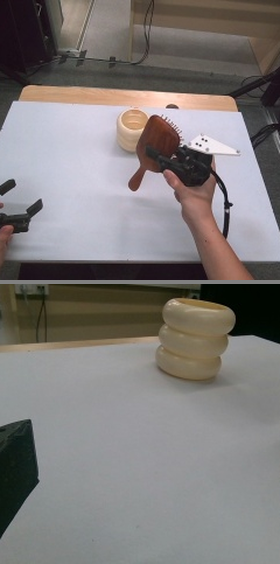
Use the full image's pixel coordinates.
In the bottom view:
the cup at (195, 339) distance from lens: 34.6 cm
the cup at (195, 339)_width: 9.8 cm
